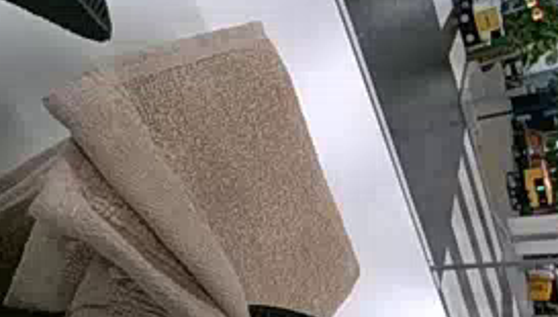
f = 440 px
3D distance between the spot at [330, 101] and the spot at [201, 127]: 0.27 m
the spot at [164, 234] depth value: 0.13 m
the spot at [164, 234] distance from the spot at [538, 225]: 7.73 m
